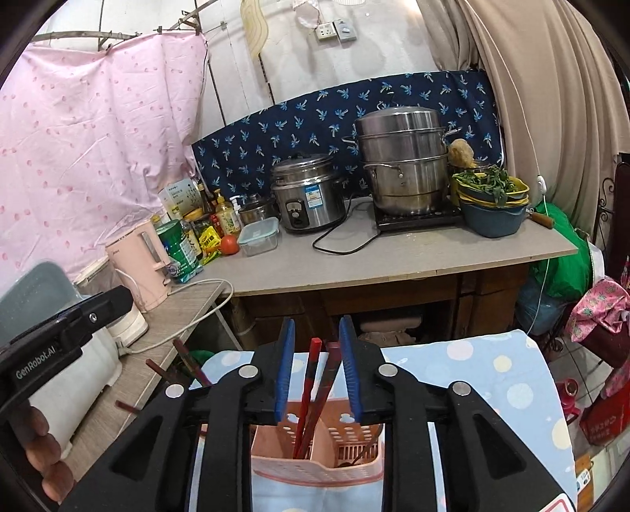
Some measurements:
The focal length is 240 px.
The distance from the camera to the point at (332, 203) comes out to 84.3 cm.
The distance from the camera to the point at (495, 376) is 27.7 cm.
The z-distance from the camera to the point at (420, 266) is 54.4 cm.
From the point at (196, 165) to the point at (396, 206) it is 101.8 cm.
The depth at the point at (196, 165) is 109.7 cm.
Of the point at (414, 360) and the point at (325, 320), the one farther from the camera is the point at (325, 320).
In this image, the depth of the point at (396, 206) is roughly 70.3 cm.
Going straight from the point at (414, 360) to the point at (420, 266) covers 25.0 cm.
